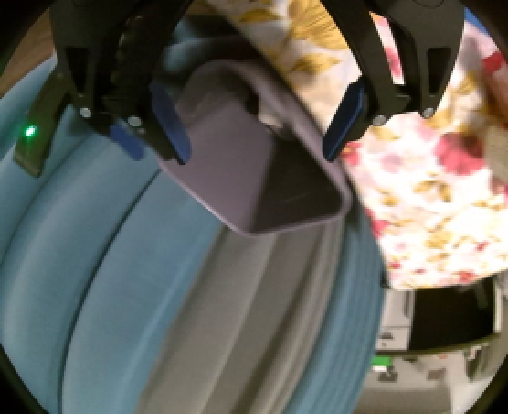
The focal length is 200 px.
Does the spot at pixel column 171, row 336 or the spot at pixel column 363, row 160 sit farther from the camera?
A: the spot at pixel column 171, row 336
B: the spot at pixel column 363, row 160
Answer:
A: the spot at pixel column 171, row 336
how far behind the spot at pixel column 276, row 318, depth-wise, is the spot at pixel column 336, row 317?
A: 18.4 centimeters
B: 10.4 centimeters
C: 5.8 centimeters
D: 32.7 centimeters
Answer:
C: 5.8 centimeters
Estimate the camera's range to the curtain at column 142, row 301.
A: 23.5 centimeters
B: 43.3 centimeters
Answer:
A: 23.5 centimeters
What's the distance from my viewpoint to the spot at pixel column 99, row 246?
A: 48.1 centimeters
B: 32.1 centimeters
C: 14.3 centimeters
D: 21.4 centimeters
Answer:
D: 21.4 centimeters
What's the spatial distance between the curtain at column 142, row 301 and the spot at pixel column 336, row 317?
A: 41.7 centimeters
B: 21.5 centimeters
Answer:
A: 41.7 centimeters
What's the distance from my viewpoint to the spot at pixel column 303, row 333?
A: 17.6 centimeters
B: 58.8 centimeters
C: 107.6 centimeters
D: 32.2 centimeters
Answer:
D: 32.2 centimeters
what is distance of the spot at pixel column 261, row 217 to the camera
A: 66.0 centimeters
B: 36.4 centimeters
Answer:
B: 36.4 centimeters
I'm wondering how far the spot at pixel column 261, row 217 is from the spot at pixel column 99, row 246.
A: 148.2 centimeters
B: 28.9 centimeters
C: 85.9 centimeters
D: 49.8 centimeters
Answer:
B: 28.9 centimeters
